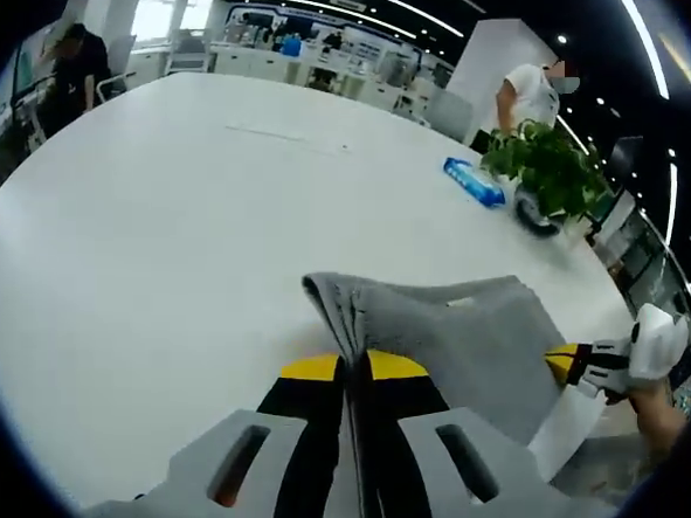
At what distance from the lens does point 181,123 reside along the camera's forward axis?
0.333 m

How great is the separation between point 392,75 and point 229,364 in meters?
3.615

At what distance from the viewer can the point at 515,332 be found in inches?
8.93

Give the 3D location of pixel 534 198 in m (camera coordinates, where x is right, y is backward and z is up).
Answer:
(0.473, -0.472, 0.145)

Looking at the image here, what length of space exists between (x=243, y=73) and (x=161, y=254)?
261.0cm

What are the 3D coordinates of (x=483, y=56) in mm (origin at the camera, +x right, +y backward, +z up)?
(2103, -2354, 3031)

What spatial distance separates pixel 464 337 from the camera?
0.202 metres

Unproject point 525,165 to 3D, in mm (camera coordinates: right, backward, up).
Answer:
(462, -478, 233)

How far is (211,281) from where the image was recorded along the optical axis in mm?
174

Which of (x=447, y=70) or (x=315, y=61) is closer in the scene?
(x=315, y=61)

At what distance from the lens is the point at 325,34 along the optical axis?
397.7 centimetres

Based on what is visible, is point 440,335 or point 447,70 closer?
point 440,335

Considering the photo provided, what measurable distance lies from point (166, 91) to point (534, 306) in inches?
38.03

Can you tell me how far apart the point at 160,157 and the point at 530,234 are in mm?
800

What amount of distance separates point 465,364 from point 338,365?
14.0 centimetres

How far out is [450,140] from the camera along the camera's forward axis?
3.181ft

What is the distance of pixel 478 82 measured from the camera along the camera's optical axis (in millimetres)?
2518

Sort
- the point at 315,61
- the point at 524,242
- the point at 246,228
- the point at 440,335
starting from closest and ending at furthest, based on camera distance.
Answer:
the point at 440,335
the point at 246,228
the point at 524,242
the point at 315,61

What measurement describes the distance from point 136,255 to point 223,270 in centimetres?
8.7

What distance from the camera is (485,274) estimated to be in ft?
1.021

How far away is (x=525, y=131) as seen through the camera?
48.9 cm

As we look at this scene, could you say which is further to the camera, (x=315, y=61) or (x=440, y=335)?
(x=315, y=61)

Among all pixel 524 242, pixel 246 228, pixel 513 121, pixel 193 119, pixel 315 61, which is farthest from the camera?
pixel 315 61
